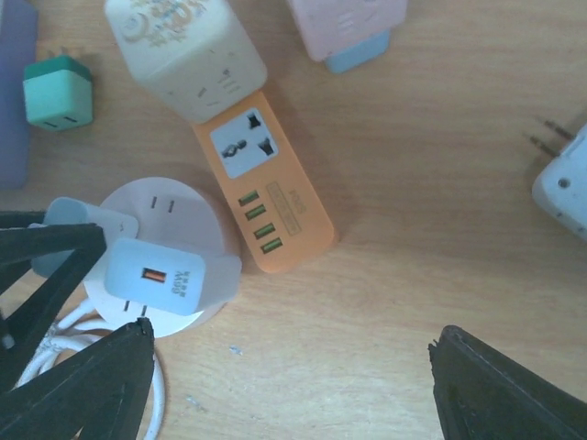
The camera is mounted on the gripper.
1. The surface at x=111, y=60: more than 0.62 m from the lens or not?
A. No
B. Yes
A. No
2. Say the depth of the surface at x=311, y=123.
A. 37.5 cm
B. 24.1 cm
B. 24.1 cm
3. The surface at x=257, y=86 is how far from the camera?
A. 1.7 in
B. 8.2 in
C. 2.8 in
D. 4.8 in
B. 8.2 in
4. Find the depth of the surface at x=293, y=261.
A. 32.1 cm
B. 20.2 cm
B. 20.2 cm
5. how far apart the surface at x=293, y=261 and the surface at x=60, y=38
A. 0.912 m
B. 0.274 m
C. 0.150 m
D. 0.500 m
B. 0.274 m
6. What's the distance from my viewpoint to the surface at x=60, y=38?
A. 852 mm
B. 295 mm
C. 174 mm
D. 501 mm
B. 295 mm
